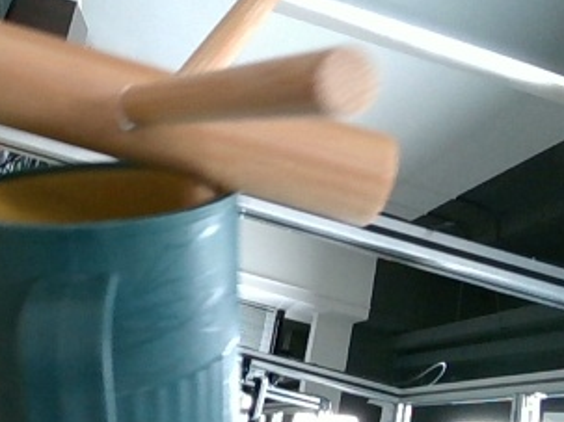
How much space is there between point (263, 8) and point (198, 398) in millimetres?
112

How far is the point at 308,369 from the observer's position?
1968 millimetres

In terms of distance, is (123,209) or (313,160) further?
(123,209)

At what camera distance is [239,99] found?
0.432ft

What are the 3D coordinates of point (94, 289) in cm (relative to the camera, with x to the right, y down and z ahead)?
(-3.8, 1.6, 14.3)

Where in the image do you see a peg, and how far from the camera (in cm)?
(248, 90), 12.9 cm

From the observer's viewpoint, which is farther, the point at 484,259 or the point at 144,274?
the point at 484,259

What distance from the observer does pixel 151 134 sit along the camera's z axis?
0.166 metres

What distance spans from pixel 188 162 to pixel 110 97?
0.080 feet

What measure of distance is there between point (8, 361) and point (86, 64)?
0.227ft

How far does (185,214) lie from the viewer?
154mm

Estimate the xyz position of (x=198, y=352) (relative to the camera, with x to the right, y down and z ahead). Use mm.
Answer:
(-19, 32, 161)

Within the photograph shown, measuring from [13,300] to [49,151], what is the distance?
2.202 ft

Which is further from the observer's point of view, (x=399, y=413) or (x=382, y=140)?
(x=399, y=413)

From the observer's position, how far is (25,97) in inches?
6.26

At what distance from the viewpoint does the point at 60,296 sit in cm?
14.0

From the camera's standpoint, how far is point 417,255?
87.9 centimetres

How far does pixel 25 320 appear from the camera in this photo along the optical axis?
13.7 centimetres
